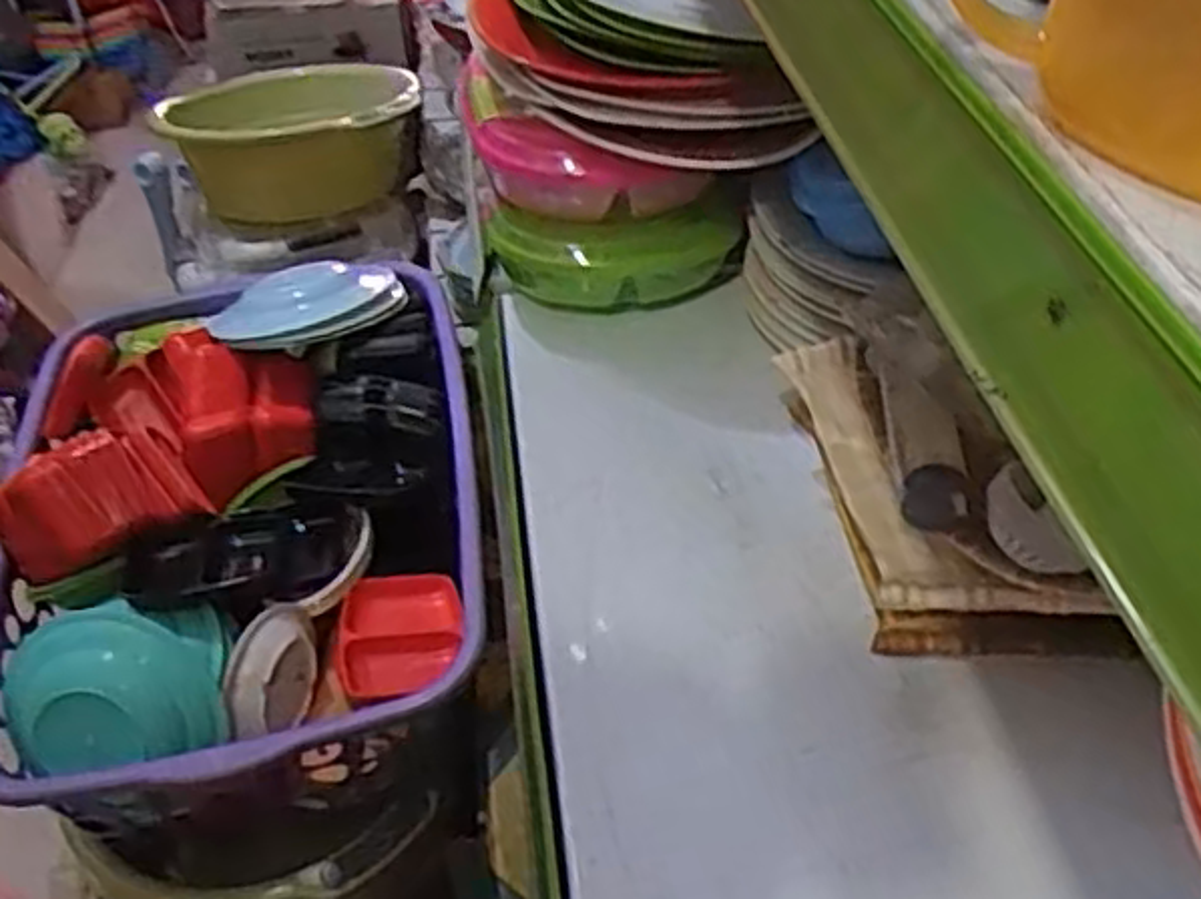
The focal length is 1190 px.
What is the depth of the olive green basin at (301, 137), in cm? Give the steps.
Opposite edges: (150, 127), (419, 83)
Real size ≈ 27.6 cm
Size in pixels = sqrt((419 - 150)^2 + (127 - 83)^2) = 273 px
Distance from the camera = focal length * real size / size in pixels = 1190 * 27.6 / 273 = 120.3 cm
